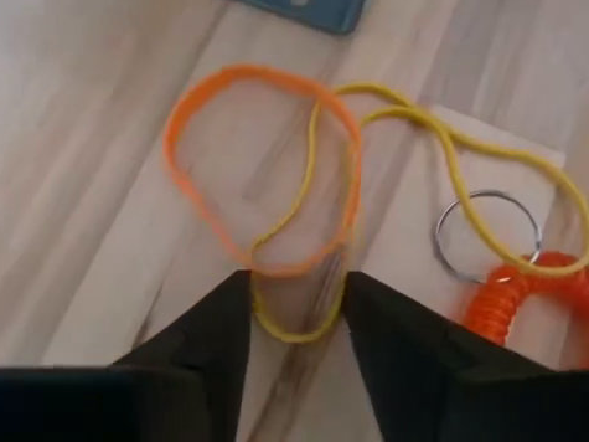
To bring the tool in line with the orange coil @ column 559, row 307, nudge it right.
